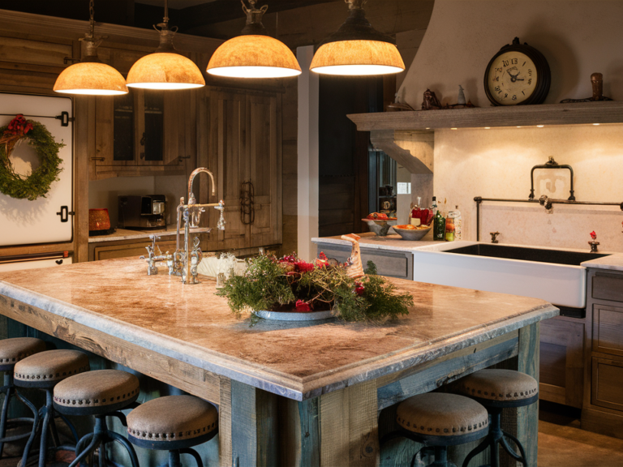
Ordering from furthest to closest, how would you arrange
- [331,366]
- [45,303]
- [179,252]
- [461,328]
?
[179,252]
[45,303]
[461,328]
[331,366]

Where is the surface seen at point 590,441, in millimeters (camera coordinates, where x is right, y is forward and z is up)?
(1509, 3646, -1127)

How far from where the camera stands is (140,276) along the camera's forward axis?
3399mm

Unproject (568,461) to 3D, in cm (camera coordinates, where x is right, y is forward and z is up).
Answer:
(129, 339, -115)

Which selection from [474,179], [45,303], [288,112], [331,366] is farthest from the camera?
[288,112]

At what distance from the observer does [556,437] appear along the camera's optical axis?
3.70 metres

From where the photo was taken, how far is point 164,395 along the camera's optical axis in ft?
9.31

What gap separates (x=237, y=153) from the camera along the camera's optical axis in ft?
20.5

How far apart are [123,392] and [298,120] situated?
4.43 meters

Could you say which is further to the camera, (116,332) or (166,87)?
(166,87)

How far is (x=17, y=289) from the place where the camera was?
10.0 feet

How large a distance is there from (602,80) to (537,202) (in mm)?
977

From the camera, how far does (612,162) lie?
4.26 meters

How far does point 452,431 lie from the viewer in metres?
2.08

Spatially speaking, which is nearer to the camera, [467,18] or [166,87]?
[166,87]

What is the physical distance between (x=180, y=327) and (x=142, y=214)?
3.72m

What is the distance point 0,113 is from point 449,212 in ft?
10.5

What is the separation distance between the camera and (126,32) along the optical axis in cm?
544

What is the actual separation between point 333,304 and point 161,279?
1212mm

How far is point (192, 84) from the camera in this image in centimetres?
296

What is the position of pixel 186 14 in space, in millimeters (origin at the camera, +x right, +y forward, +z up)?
(-1278, 7106, 2249)

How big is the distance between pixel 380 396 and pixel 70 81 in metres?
2.01

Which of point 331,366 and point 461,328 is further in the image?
point 461,328
